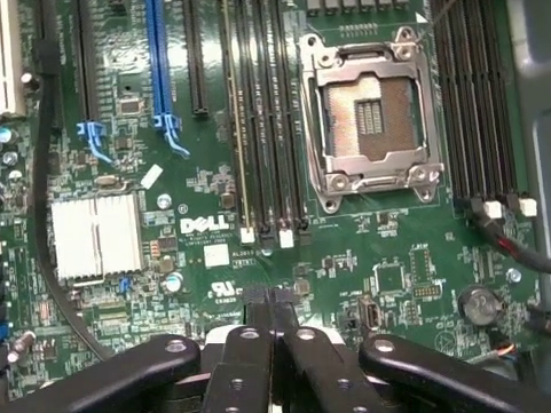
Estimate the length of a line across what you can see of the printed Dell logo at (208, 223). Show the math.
Real span ≈ 2.6 cm
Edge pixels: (180, 226), (226, 222)
Apparent span = √((226 - 180)² + (226 - 222)²) = 46 px
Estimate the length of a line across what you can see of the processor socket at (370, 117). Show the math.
Real span ≈ 8.5 cm
Edge pixels: (362, 43), (378, 191)
Apparent span = √((378 - 362)² + (191 - 43)²) = 149 px
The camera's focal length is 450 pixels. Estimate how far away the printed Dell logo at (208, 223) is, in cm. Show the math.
Distance from the camera = focal length · real span / apparent span = 450 · 2.6 / 46 = 25.4 cm
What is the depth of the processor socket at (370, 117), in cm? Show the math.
Distance from the camera = focal length · real span / apparent span = 450 · 8.5 / 149 = 25.7 cm
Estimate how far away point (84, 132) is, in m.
0.237
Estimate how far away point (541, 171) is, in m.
0.256
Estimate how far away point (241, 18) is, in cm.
25.7
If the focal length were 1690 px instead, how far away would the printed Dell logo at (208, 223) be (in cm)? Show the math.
Distance from the camera = focal length · real span / apparent span = 1690 · 2.6 / 46 = 95.5 cm
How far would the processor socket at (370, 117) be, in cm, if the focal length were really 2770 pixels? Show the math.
Distance from the camera = focal length · real span / apparent span = 2770 · 8.5 / 149 = 158.0 cm
